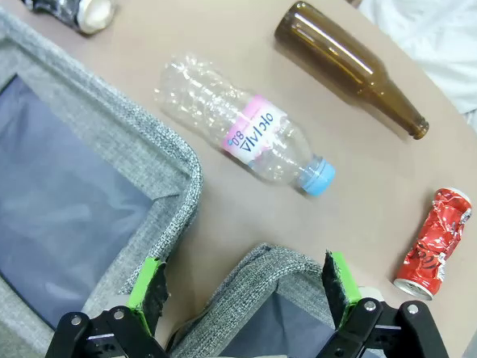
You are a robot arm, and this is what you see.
Which of the shiny red crushed can at (430,243) or the dark can at (70,2) is the shorter distance from the camera?
Answer:
the dark can
How far from the dark can at (70,2) is the shiny red crushed can at (430,243), in m?
Answer:
0.450 metres
Camera-to-point at (438,94) range, in m?
Answer:
0.334 metres
camera to the point at (172,79) distance pls
I need it in m.
Answer:
0.273 metres
What's the camera's distance to the point at (453,292), in m?
Answer:
0.290 metres
